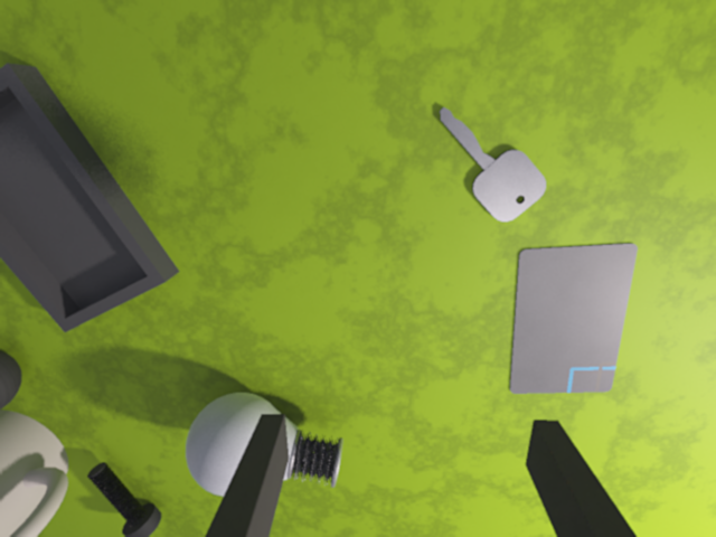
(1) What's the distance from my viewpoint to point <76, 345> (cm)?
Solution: 23.0 centimetres
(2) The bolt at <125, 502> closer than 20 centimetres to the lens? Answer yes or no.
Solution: no
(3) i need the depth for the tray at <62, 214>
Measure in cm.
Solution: 19.6 centimetres
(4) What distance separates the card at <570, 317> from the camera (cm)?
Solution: 19.9 centimetres
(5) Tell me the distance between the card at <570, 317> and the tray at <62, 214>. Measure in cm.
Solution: 26.4 centimetres
